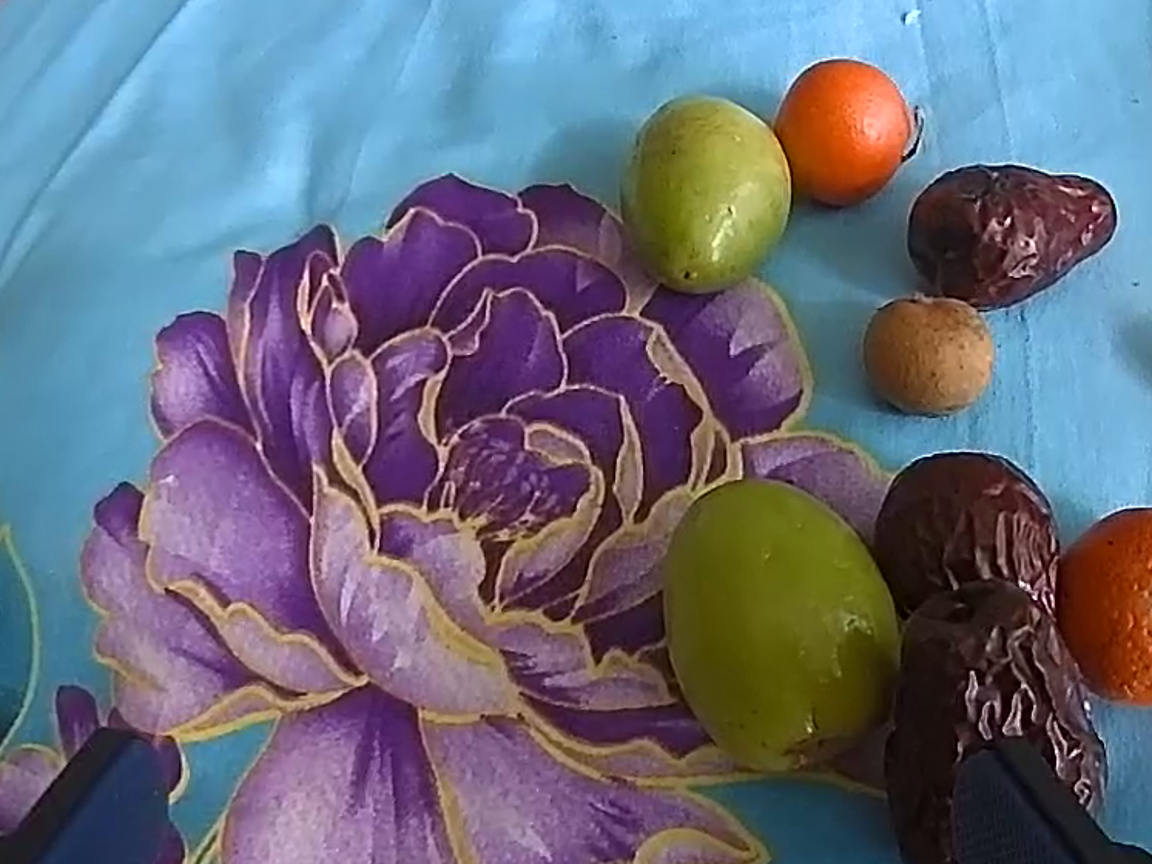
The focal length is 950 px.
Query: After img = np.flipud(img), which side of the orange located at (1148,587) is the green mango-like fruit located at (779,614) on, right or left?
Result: left
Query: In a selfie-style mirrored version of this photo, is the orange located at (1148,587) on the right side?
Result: no
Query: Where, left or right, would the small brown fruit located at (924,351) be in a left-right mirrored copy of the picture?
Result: left
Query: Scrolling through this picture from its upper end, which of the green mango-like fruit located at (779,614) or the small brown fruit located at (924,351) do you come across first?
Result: the small brown fruit
